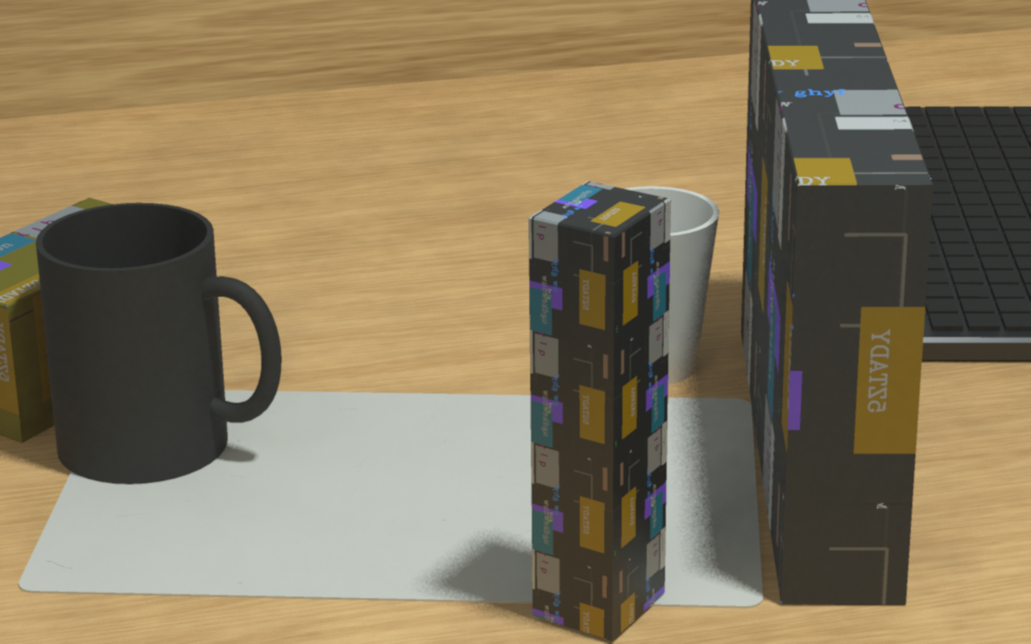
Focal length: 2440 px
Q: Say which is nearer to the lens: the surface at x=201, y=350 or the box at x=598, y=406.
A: The box at x=598, y=406
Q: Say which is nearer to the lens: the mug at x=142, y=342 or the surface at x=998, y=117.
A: The mug at x=142, y=342
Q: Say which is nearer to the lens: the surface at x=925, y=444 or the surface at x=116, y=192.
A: The surface at x=925, y=444
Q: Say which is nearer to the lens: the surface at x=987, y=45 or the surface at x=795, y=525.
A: The surface at x=795, y=525
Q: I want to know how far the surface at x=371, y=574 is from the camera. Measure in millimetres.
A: About 1083 mm
